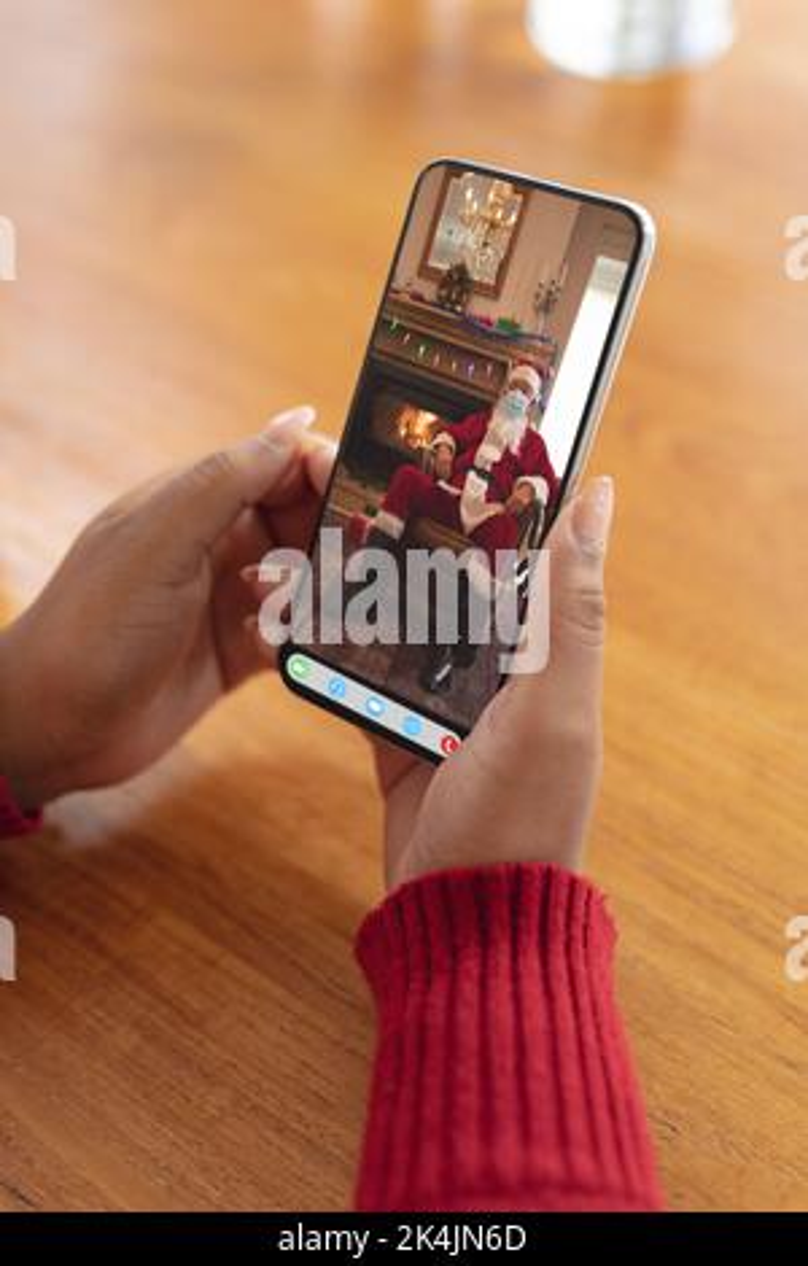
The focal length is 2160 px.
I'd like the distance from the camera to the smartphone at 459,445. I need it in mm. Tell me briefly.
The estimated depth of the smartphone at 459,445 from the camera is 534 mm.
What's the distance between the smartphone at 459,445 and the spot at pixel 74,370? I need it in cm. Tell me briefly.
The smartphone at 459,445 and the spot at pixel 74,370 are 20.9 cm apart.
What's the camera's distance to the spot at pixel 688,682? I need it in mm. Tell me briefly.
The range from the camera to the spot at pixel 688,682 is 587 mm.
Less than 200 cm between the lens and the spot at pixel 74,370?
yes
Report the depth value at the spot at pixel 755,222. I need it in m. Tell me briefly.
The z-distance from the camera to the spot at pixel 755,222 is 0.747 m.
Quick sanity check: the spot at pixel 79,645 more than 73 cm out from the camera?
no
